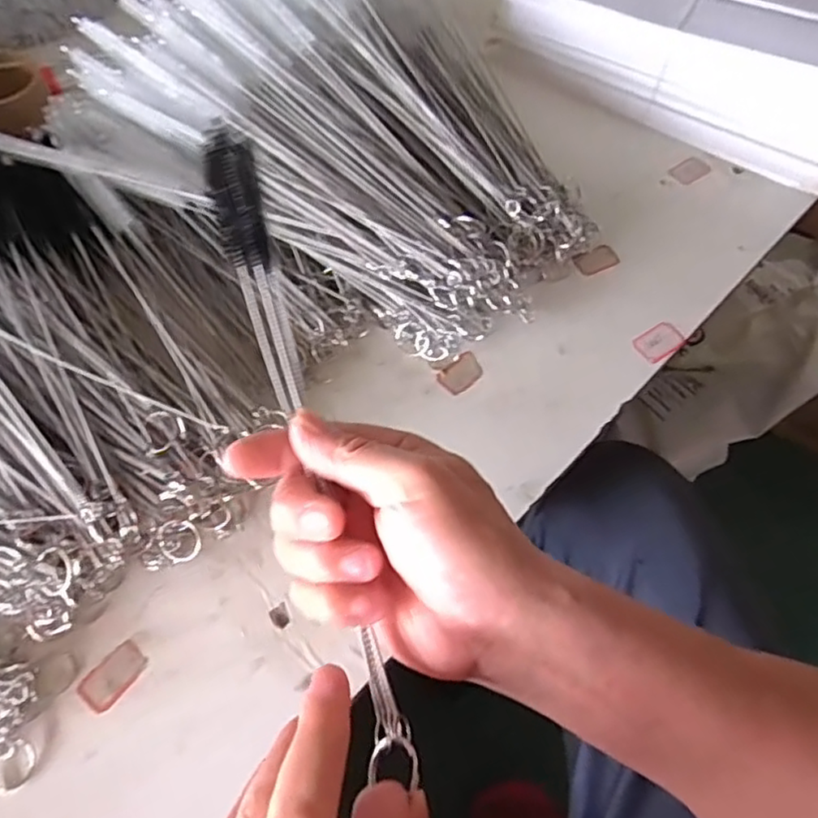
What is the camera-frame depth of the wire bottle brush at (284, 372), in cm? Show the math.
Edges: (225, 127), (402, 781)
Real span parallel to the image plane ≈ 29.9 cm
Span in pixels = √((402 - 225)² + (781 - 127)²) = 678 px
Focal length ≈ 650 px
Depth = focal length · real span / span in pixels = 650 · 29.9 / 678 = 28.7 cm
